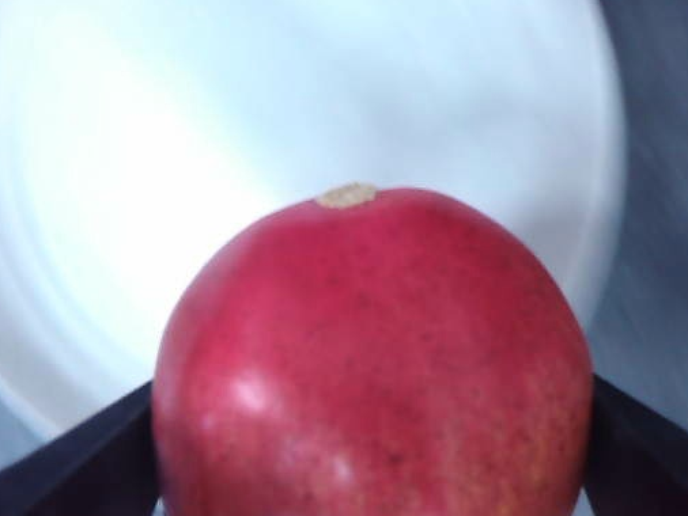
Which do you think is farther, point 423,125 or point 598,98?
point 423,125

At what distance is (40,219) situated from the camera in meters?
0.199

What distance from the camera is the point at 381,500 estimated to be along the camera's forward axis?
7.7cm

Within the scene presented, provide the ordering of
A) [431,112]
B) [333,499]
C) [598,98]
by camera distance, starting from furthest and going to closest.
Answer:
1. [431,112]
2. [598,98]
3. [333,499]

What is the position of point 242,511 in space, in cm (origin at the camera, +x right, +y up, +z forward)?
(-1.3, -3.3, 8.2)

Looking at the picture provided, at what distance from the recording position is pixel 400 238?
0.295 ft

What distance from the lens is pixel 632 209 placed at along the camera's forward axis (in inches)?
6.77

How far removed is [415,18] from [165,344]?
0.121m

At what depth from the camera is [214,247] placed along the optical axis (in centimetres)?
19.6

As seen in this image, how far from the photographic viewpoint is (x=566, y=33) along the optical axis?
0.148m

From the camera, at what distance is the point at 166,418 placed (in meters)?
0.090

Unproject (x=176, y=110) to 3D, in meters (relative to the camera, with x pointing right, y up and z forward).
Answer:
(-0.051, 0.045, 0.191)

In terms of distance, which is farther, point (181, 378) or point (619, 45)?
point (619, 45)

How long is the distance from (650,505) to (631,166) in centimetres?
11.6

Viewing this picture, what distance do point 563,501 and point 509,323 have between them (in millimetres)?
28

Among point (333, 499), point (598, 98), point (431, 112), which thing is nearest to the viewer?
point (333, 499)

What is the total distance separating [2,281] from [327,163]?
0.108m

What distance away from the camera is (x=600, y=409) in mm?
99

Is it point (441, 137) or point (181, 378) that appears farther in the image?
point (441, 137)

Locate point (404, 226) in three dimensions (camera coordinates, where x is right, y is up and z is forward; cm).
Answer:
(0.9, 0.5, 9.2)

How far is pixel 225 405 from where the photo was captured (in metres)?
0.082

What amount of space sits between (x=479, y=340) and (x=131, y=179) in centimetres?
14.7

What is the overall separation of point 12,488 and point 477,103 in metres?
0.142
